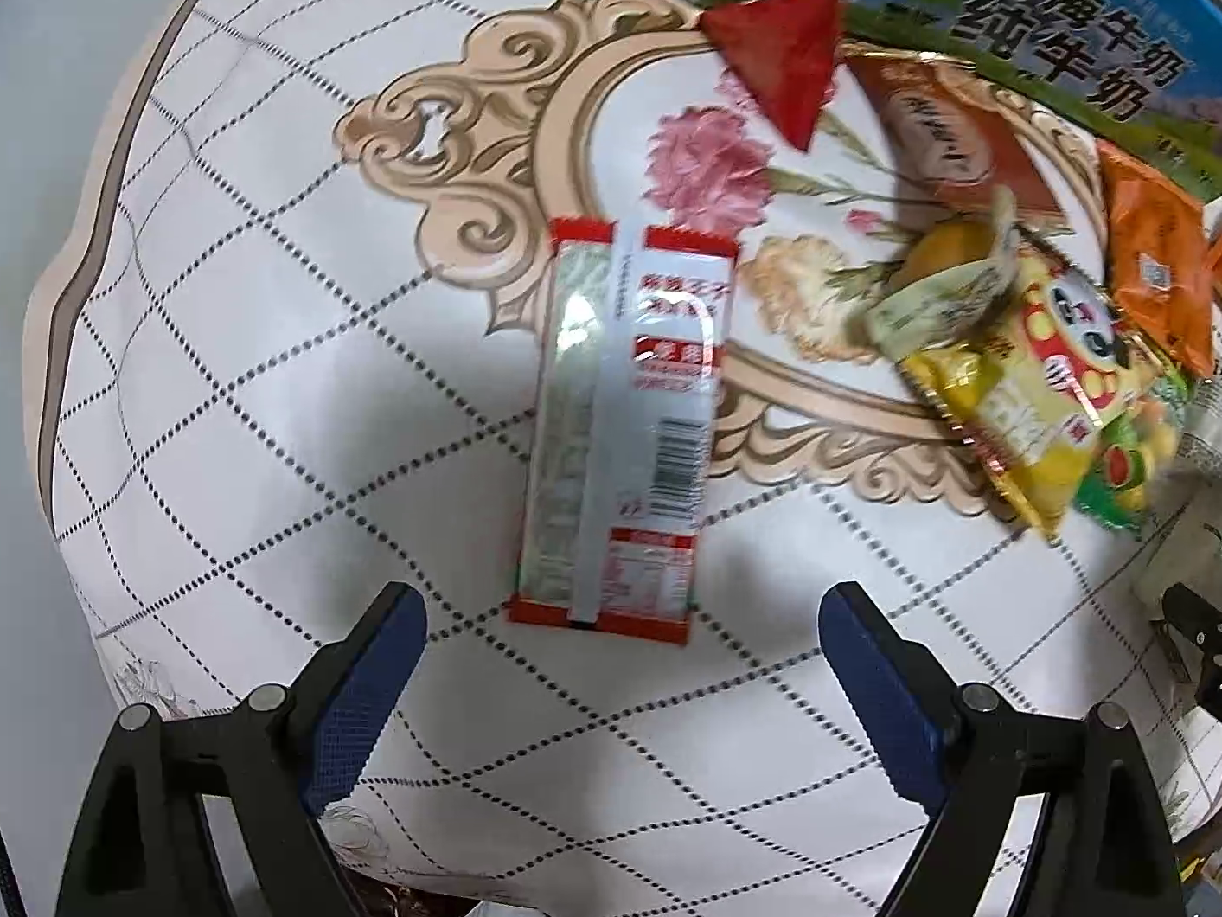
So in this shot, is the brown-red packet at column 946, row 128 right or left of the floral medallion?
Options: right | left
right
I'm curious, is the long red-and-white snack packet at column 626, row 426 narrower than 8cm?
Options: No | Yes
Yes
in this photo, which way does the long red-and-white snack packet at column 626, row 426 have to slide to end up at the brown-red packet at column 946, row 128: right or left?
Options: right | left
right
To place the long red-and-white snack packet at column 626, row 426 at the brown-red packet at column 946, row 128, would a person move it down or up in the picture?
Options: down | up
up
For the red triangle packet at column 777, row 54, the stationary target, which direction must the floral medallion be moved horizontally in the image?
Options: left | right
right
